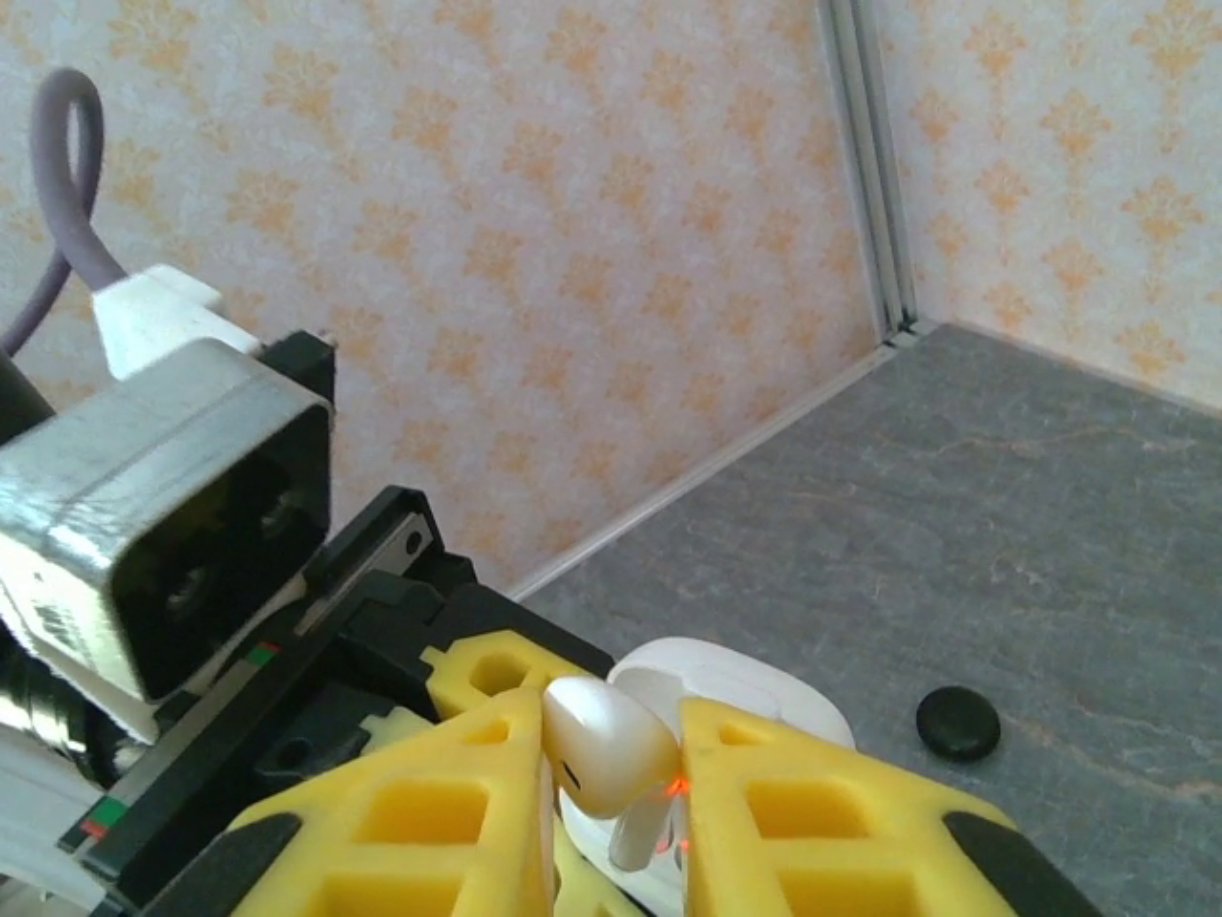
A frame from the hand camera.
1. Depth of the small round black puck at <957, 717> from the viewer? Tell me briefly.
47.1 centimeters.
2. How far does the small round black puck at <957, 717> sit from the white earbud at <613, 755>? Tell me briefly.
Best guess: 46.3 centimeters.
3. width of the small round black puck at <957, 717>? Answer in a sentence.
I'd estimate 4.8 centimeters.
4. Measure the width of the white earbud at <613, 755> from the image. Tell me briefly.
Approximately 1.4 centimeters.
